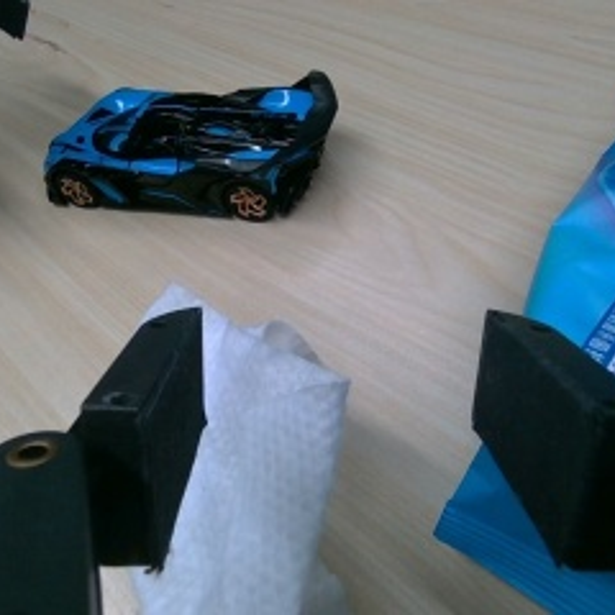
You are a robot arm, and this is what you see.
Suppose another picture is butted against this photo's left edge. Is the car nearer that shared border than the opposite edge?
yes
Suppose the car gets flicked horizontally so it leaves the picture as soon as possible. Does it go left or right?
left
